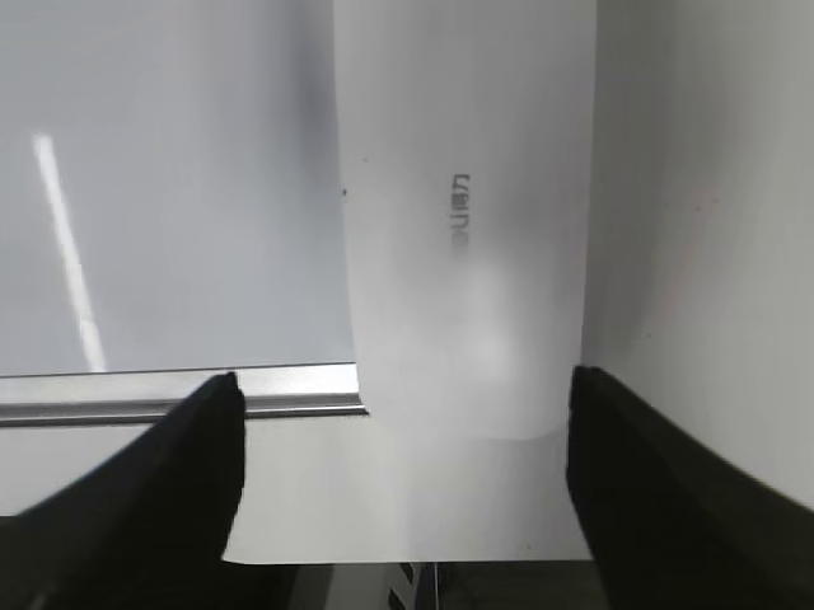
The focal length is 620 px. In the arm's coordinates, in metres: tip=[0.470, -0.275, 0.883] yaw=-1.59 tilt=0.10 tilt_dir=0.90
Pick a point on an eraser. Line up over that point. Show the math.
Eraser: at (464, 229)
Going straight down, the gripper lands at: (414, 315)
Offset right in the image ~ 0.013 m
Offset up in the image ~ 0.023 m
Image right, in the arm's axes = (cos(yaw), sin(yaw)) = (cos(-1.59), sin(-1.59)) = (-0.019, -1.000)
Image up, in the arm's axes = (-sin(yaw), cos(yaw)) = (1.000, -0.019)
Move = offset right * image right + offset up * image up = 0.013 * (-0.019, -1.000) + 0.023 * (1.000, -0.019) = (0.023, -0.013) m
Goal = tip + move = (0.470, -0.275) + (0.023, -0.013) = (0.493, -0.288) m
Length of the move = sqrt(0.023**2 + (-0.013)**2) = 0.026 m
Lined up before moving (within 0.02 m)? 0.026 >= 0.02, so no
